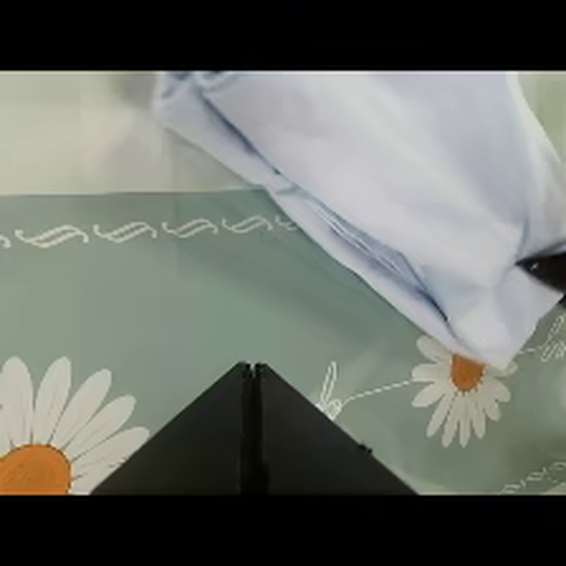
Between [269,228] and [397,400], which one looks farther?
[397,400]

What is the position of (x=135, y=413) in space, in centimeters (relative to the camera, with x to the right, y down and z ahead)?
(-6.4, 6.0, 30.3)

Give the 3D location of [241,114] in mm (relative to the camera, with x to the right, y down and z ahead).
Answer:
(-12, -93, 317)

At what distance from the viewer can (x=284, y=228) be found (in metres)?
0.344

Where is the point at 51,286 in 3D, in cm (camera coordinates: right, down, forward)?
(-9.6, -0.3, 27.5)

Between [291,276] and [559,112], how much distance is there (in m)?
0.286

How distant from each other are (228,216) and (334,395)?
0.435 ft

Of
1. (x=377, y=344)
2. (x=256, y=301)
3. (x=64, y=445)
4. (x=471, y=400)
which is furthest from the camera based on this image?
(x=471, y=400)

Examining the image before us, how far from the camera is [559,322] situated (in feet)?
1.657

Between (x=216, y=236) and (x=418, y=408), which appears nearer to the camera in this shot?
(x=216, y=236)

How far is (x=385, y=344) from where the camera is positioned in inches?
15.61

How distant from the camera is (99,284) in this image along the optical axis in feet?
0.943

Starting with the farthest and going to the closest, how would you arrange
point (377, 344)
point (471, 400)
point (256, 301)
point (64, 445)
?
point (471, 400) > point (377, 344) > point (256, 301) > point (64, 445)

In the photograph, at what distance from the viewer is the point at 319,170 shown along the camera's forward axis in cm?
34.0

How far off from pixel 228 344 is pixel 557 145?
327mm

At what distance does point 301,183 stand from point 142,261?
10.1 cm

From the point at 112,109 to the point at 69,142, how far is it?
0.026m

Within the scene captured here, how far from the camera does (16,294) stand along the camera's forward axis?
0.267 m

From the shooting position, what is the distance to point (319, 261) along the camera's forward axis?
1.180 feet

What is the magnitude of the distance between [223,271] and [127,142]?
8.2 centimetres

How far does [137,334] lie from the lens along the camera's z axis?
300 mm

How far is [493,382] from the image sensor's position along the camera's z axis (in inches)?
18.27

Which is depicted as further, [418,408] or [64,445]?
[418,408]
